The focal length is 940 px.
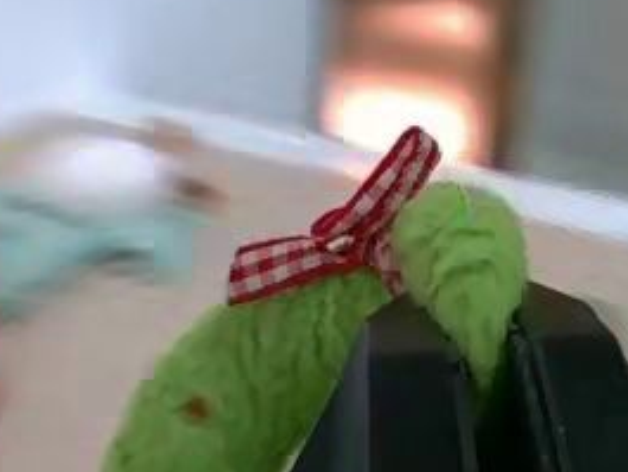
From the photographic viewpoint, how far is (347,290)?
109 millimetres

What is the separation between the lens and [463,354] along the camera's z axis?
74 millimetres

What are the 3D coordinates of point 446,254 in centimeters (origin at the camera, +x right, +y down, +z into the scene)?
(1.2, 0.2, 8.5)

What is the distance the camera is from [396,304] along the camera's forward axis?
0.082 m

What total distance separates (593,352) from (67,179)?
54.0cm

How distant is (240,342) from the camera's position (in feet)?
0.372

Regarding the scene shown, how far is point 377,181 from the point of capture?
11.1 cm

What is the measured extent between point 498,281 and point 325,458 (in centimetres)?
2.4

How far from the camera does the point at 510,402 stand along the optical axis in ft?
0.236

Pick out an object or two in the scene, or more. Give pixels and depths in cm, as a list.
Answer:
- green plush keychain (247, 397): 11.0 cm

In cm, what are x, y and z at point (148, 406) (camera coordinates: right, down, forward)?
(-2.0, 2.1, 11.6)

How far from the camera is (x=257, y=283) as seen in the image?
0.116 metres

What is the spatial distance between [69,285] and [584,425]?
1.816 feet

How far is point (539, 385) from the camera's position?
6.9cm
